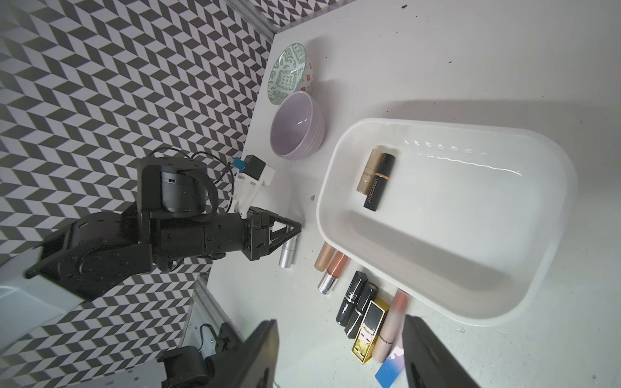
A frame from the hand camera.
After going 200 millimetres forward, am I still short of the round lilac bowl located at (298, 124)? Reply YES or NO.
YES
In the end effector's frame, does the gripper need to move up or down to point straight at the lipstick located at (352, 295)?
down
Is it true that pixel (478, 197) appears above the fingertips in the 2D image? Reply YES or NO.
YES
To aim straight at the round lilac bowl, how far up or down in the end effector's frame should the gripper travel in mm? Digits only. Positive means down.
-22
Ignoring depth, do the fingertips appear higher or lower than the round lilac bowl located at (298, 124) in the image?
lower
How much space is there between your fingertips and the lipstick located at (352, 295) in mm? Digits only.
225
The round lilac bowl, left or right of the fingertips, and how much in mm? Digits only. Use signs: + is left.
59
